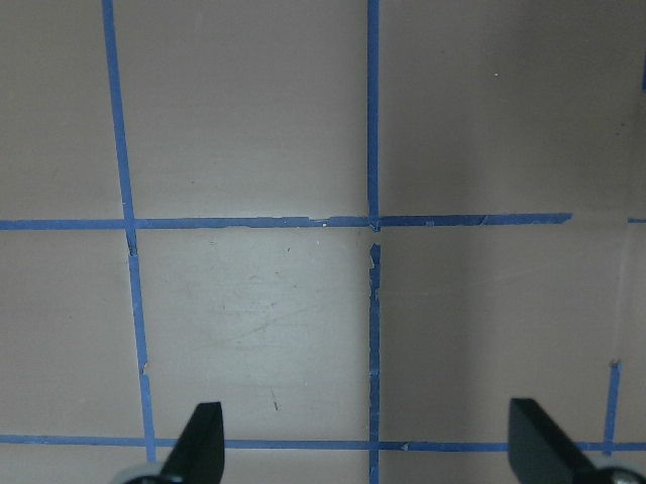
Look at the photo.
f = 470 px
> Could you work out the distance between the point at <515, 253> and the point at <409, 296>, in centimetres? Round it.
11 centimetres
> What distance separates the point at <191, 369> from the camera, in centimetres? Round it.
49 centimetres
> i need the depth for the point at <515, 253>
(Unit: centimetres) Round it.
45 centimetres
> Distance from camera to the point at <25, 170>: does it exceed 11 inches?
yes
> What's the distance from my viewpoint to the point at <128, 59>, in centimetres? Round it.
43 centimetres
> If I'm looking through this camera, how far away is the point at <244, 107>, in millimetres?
434 millimetres
